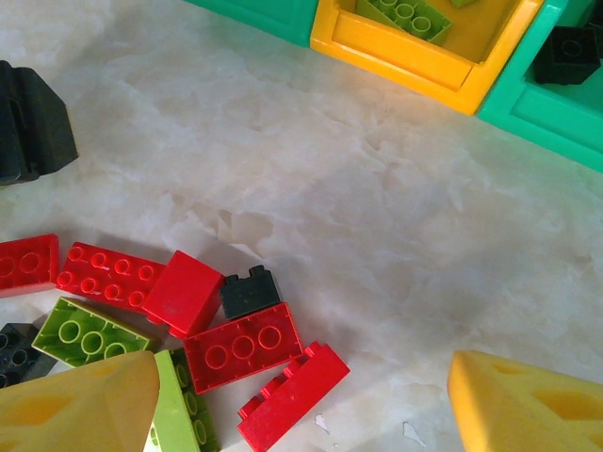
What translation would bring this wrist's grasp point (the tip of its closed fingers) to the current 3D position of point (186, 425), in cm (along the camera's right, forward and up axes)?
(-6.1, 9.7, -6.6)

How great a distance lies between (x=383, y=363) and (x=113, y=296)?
168 mm

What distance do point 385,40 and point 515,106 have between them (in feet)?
0.295

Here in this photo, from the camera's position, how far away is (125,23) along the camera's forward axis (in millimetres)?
305

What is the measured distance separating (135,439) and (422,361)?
0.182 metres

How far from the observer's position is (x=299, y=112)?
27.4 cm

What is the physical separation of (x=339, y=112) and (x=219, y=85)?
9.6 centimetres

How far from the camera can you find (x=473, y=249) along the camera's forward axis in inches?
9.48

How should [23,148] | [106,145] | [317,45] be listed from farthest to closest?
1. [106,145]
2. [317,45]
3. [23,148]

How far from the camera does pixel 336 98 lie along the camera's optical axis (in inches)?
10.87

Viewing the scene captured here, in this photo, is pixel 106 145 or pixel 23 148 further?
pixel 106 145

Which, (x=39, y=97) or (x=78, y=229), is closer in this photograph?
(x=39, y=97)

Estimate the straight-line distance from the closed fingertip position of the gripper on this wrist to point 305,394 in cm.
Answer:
11.2

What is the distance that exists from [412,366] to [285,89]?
213 mm

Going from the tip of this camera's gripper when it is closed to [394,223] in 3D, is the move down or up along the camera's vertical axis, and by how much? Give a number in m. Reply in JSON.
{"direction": "up", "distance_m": 0.040}

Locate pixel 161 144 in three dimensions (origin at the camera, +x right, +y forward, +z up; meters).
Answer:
(-0.103, 0.272, 0.063)

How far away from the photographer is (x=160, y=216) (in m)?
0.257

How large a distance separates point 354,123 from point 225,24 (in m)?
0.138

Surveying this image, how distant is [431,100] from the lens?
272 millimetres

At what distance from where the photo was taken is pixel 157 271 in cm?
22.5

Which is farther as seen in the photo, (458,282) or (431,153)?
(431,153)

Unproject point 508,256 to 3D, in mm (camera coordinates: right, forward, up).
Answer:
(134, 238, -17)

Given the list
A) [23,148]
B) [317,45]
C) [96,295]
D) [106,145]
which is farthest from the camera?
[106,145]

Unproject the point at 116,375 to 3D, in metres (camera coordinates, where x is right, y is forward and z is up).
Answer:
(-0.038, 0.076, -0.030)

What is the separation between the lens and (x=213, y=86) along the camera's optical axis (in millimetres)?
284

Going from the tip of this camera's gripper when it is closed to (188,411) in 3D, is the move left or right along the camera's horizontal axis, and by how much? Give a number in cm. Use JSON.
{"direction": "left", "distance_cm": 6.2}

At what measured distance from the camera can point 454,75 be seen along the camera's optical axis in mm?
228
